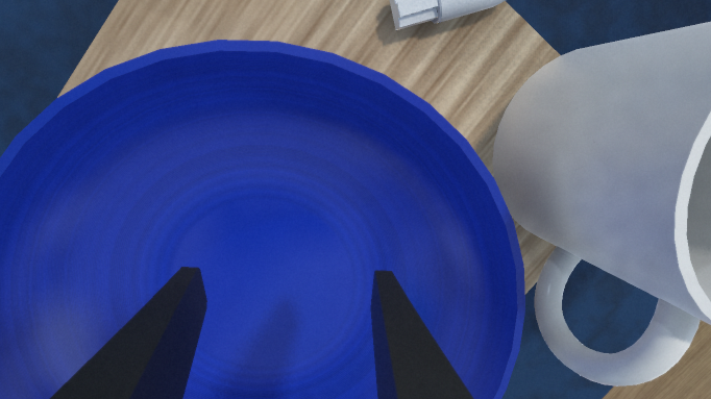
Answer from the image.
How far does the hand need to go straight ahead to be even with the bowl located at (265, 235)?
4.9 cm.
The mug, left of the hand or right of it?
Right.
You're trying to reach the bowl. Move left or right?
Left.
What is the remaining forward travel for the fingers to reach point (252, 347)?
3.0 cm.
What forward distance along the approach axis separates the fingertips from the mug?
0.7 cm.
